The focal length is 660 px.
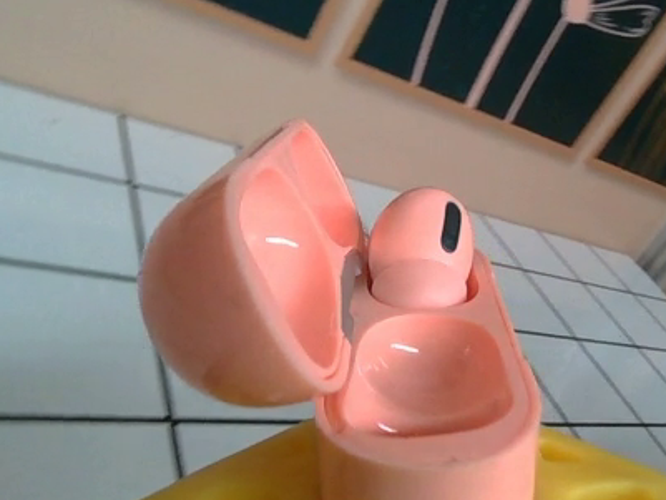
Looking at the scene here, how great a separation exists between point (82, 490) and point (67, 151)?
260mm

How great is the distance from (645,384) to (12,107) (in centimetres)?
57.4

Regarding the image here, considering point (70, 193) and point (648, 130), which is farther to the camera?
point (648, 130)

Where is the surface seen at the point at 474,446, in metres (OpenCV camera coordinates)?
(0.013, 0.017, 0.058)

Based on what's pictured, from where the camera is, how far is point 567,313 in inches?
25.11

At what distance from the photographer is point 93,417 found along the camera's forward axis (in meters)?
0.31

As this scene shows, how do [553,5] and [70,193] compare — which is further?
[553,5]

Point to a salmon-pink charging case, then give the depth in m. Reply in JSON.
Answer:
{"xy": [417, 434], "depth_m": 0.065}

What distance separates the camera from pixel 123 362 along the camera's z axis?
0.34 m

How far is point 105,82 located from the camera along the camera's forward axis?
0.52 m

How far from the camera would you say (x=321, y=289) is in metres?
0.08

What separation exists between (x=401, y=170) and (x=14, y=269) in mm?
398

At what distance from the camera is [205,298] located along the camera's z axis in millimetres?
58

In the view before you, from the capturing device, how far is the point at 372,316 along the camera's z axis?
7.8 cm

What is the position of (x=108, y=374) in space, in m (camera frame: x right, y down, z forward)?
(-0.107, 0.060, 0.334)

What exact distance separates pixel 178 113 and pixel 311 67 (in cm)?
11.8

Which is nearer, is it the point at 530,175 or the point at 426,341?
the point at 426,341

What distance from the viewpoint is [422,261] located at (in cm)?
8.5
